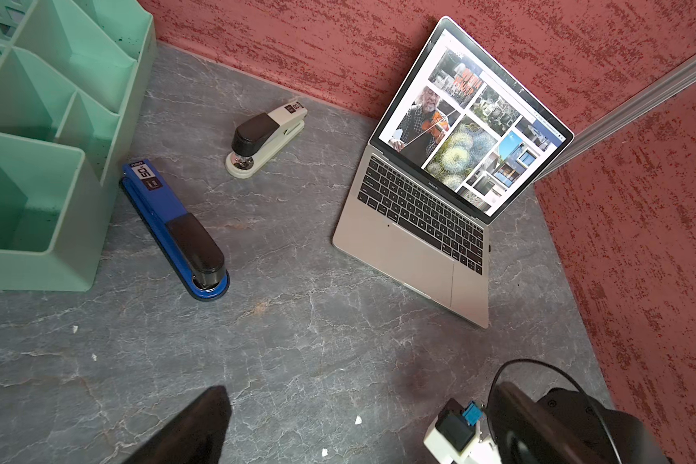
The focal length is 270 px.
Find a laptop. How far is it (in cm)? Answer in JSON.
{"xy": [464, 139], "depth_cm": 48.9}
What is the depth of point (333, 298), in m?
0.362
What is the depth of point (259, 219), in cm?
35.7
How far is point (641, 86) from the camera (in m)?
0.589
